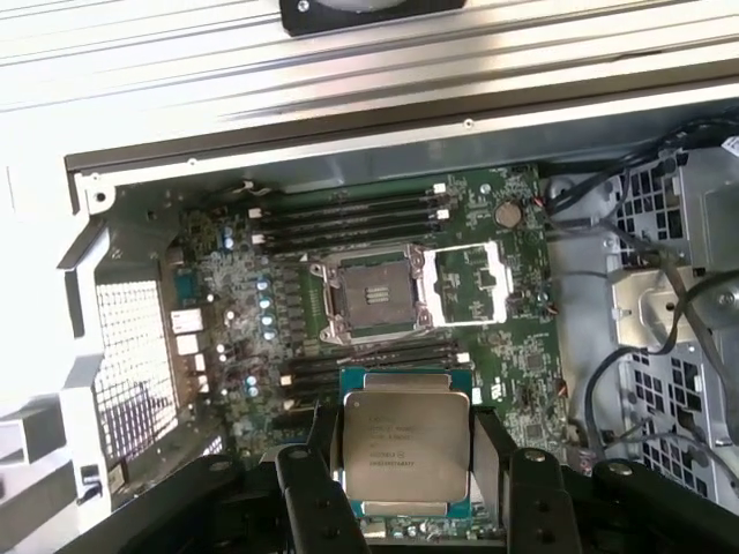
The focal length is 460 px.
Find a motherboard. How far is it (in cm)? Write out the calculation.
Pixel: (419, 271)
Edges: (207, 329), (557, 310)
Size in pixels = √((557 - 207)² + (329 - 310)²) = 351 px
Actual size ≈ 28.4 cm
Distance from the camera = focal length · actual size / size in pixels = 460 · 28.4 / 351 = 37.2 cm
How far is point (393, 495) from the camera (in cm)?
15.6
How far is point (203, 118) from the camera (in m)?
0.40
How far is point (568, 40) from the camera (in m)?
0.38
